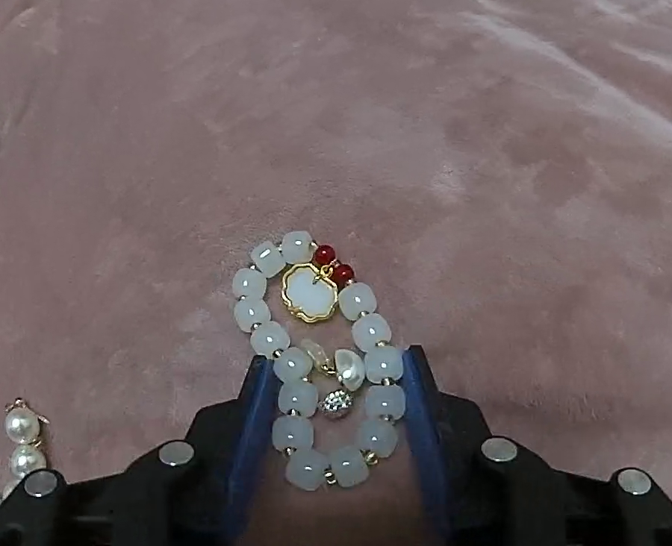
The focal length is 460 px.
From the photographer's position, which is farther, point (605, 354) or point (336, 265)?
point (336, 265)

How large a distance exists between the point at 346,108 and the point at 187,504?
14.4 cm

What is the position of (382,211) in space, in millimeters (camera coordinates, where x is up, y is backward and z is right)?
(19, -139, 14)

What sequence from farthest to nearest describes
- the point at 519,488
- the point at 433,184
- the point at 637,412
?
the point at 433,184 → the point at 637,412 → the point at 519,488

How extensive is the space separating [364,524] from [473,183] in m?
0.105

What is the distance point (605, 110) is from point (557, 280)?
86mm

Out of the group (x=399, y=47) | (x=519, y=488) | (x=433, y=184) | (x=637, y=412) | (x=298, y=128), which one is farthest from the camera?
(x=399, y=47)

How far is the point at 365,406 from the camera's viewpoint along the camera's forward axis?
10.9 centimetres

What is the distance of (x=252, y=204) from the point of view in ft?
0.483

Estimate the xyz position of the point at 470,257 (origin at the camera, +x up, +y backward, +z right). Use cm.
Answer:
(0.4, -12.6, 3.8)

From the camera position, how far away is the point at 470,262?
12.5 cm

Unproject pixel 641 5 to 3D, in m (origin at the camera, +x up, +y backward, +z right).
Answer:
(0.158, -0.196, 0.185)

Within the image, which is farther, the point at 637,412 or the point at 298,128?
the point at 298,128

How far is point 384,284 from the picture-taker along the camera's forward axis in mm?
126

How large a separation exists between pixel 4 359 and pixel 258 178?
0.365 ft

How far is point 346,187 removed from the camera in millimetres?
146

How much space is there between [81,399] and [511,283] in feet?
0.420

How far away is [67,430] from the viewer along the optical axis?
0.113 metres

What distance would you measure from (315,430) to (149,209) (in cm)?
9.6

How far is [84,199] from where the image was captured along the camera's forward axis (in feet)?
0.523

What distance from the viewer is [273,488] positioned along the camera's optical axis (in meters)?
0.100

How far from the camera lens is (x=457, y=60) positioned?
17.7 centimetres
